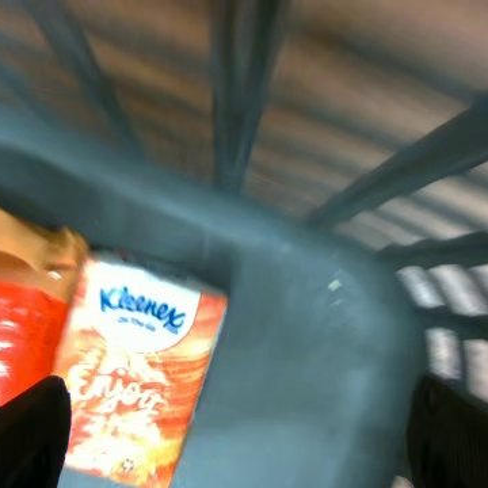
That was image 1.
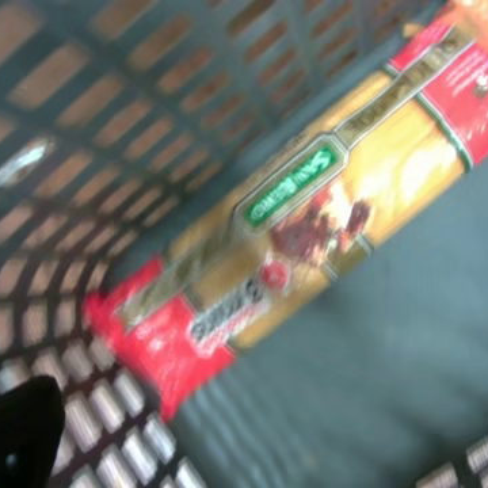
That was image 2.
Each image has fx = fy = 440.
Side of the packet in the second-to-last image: left.
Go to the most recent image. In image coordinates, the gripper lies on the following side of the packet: left.
